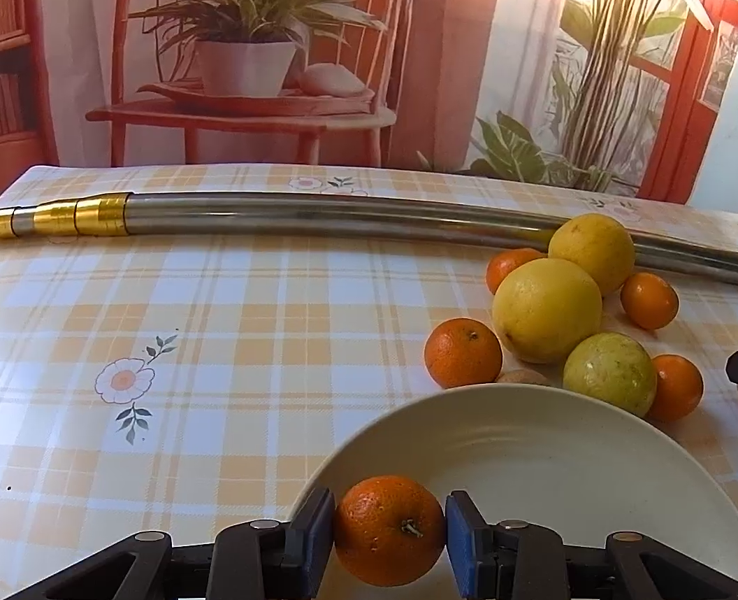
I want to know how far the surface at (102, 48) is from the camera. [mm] 633
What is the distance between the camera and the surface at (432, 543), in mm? 124
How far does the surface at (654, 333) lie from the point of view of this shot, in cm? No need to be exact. 30
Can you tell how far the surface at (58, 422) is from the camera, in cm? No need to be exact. 21
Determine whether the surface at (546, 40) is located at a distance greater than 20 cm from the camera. Yes
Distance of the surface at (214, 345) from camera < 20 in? Yes
